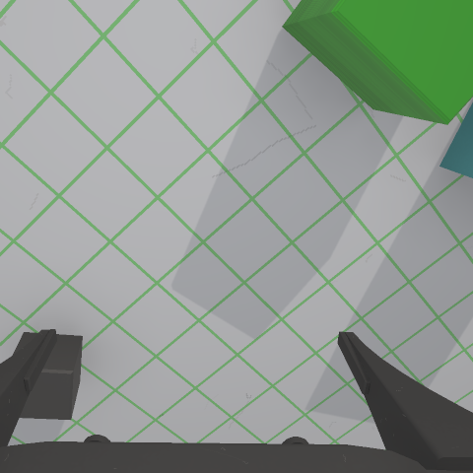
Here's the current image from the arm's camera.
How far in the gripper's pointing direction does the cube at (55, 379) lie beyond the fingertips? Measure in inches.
1.1 in
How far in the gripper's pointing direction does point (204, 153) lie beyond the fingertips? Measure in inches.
2.4 in
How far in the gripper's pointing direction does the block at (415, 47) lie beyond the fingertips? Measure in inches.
0.7 in
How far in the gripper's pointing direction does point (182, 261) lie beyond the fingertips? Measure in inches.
2.3 in
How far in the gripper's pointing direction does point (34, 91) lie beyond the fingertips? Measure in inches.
2.2 in
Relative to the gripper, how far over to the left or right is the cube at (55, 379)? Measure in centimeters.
Left 5.8 cm
